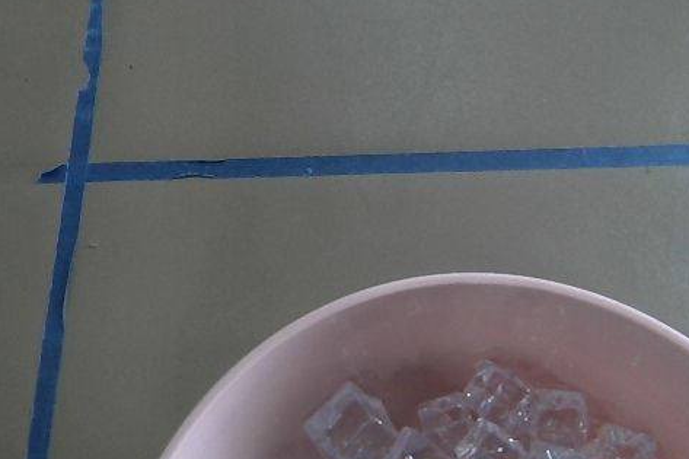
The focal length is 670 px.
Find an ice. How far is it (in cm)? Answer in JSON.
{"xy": [353, 434], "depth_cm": 24.4}
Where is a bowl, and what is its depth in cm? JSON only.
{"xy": [408, 340], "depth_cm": 22.8}
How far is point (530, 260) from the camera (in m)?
0.300
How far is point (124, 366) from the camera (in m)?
0.298
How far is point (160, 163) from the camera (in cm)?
32.6
